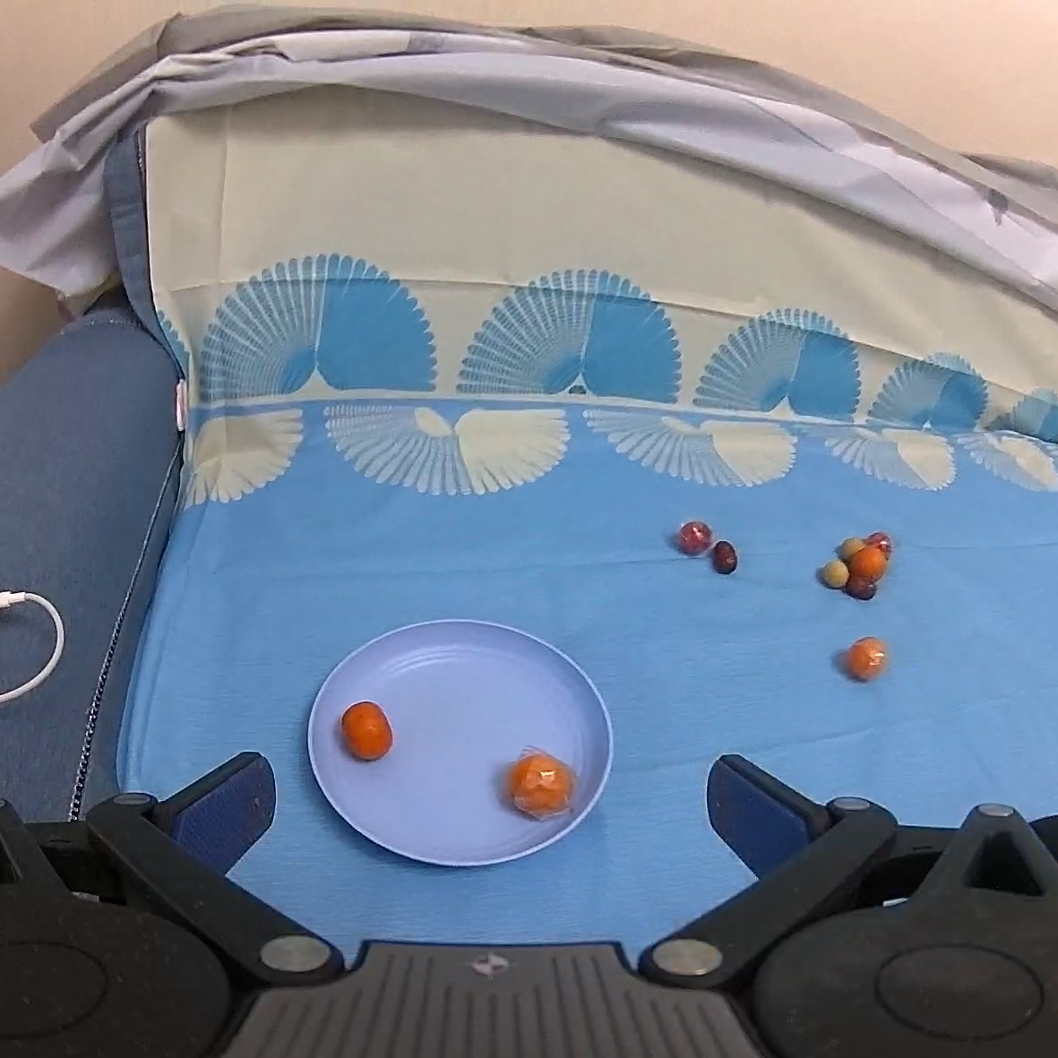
camera frame: the location of the pale blue plate located at x=468, y=697 relative to the small orange located at x=363, y=721, as left/right, up/down, forward/back distances? (Unit: centimeters)
Answer:
right 6.5 centimeters, up 0.8 centimeters, forward 5.4 centimeters
Horizontal direction for moving the pale blue plate located at x=468, y=697 to the red fruit located at x=696, y=536? (left/right)
Answer:
right
Tell me the move, in the camera's own directions (left/right, up/down, forward/back), that brings the blue cloth located at x=59, y=483 to where the pale blue plate located at x=468, y=697 is. (Unit: centimeters)
Answer:
right 30.8 centimeters, down 15.7 centimeters, forward 5.3 centimeters
In the robot's view, is the pale blue plate located at x=468, y=697 wider than 40 centimeters?
Answer:
no
is the red fruit located at x=696, y=536 closer to the camera than the blue cloth located at x=59, y=483 or farther? one word please
Answer:
farther
